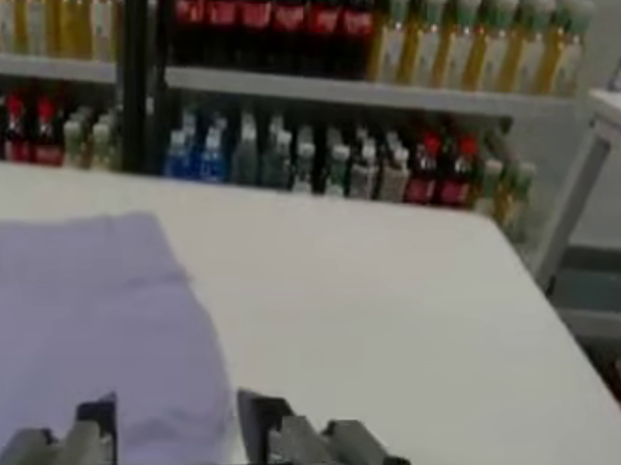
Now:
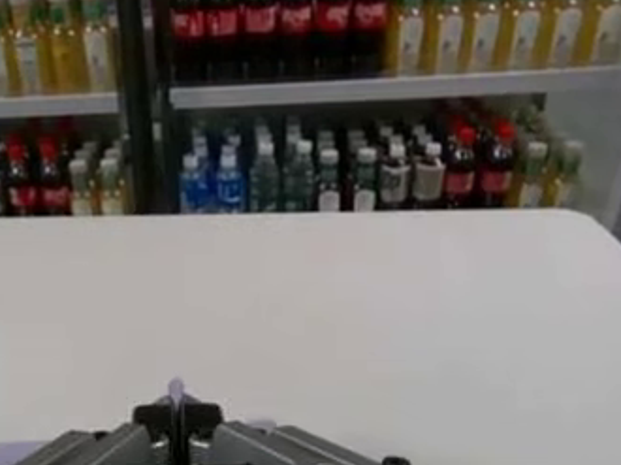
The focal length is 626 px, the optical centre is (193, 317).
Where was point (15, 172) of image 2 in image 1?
[12, 126]
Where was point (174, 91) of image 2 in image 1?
[169, 70]
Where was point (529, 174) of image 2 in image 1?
[484, 188]
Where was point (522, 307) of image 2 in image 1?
[415, 282]
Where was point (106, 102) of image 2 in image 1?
[105, 72]
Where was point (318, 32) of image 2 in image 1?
[308, 33]
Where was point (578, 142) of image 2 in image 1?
[531, 165]
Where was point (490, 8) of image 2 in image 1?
[465, 32]
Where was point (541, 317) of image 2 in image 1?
[427, 291]
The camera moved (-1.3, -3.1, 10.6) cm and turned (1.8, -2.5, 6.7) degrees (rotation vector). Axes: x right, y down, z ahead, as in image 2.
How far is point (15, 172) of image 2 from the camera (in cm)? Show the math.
Match in image 1: (12, 126)
Lens distortion: small
With the camera's turn undone = (12, 126) rotated by (-1.8, 2.5, -6.7) degrees = (23, 170)
Shift in x = 23 - 15 = 8 px, too small to triangulate
Depth by eye ≈ 139.1 cm
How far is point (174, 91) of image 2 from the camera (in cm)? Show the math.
Match in image 1: (169, 70)
Lens distortion: small
With the camera's turn undone = (169, 70) rotated by (-1.8, 2.5, -6.7) degrees = (169, 96)
Shift in x = 169 - 174 = -5 px, too small to triangulate
Depth by eye ≈ 125.6 cm
